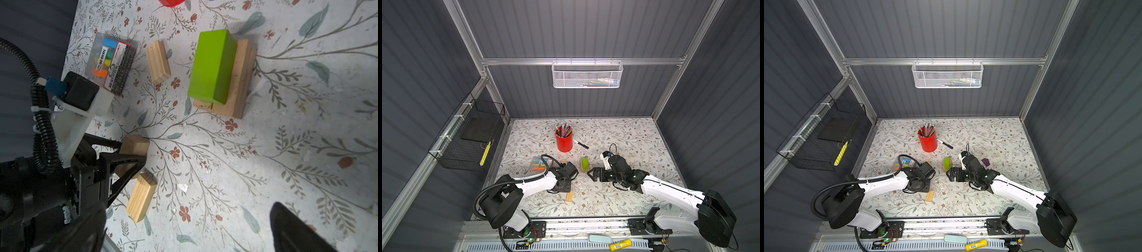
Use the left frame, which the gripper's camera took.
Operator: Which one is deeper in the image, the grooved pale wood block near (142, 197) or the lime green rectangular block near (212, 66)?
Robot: The grooved pale wood block.
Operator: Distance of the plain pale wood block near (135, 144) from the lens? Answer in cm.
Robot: 24.1 cm.
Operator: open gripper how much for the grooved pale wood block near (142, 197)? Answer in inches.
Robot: 1.3 in.
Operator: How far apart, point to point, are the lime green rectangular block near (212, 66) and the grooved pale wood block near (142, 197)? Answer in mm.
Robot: 198 mm.
